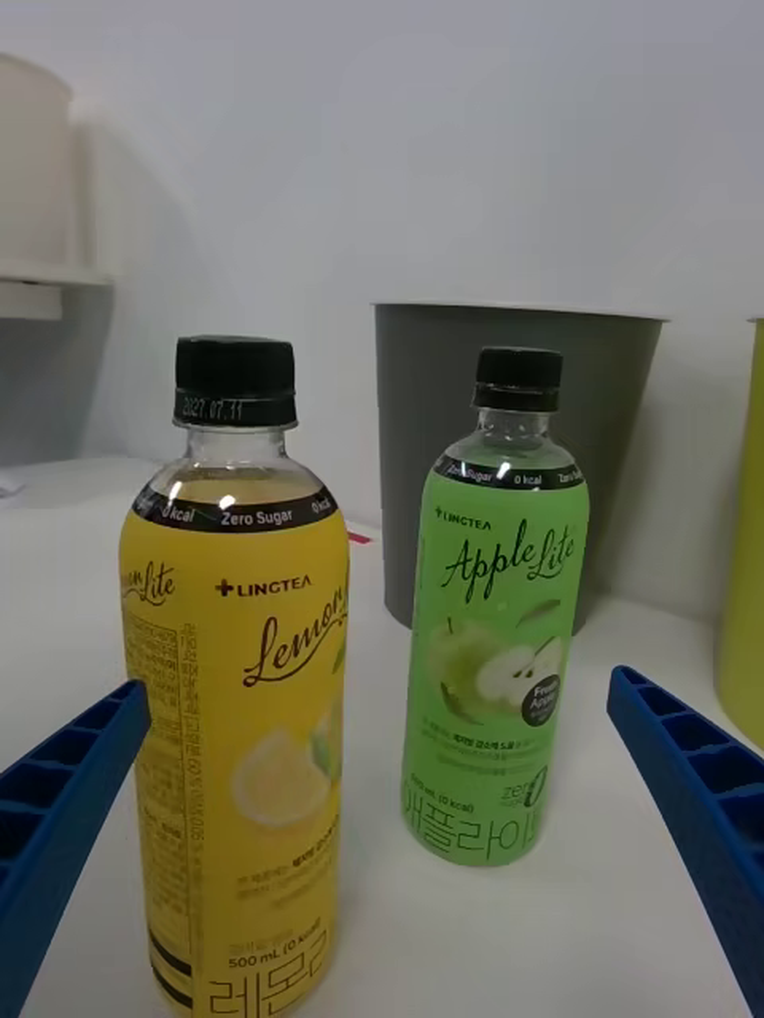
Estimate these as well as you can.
[INFO] the bottle seen at (502, 535) est. width: 59 millimeters
[INFO] the gray bin camera depth: 390 millimeters
[INFO] depth of the bottle seen at (502, 535): 213 millimeters
